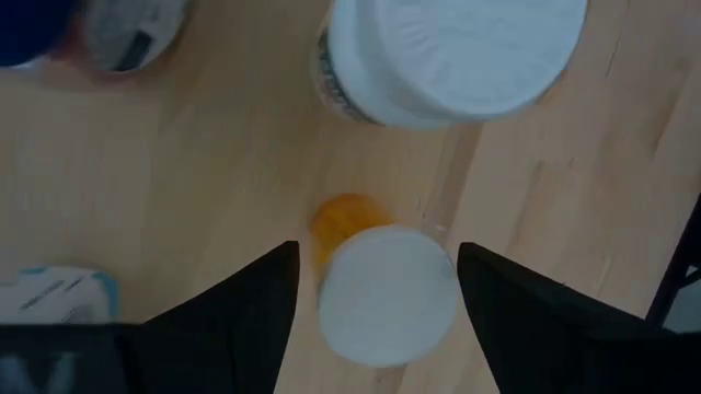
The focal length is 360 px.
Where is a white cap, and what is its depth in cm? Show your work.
Position in the image: (387, 294)
Opposite edges: (323, 282), (456, 312)
Size in pixels = √((456 - 323)² + (312 - 282)²) = 136 px
Actual size ≈ 4.3 cm
Distance from the camera = focal length × actual size / size in pixels = 360 × 4.3 / 136 = 11.4 cm
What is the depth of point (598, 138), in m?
0.239
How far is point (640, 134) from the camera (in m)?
0.245
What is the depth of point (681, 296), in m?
0.289
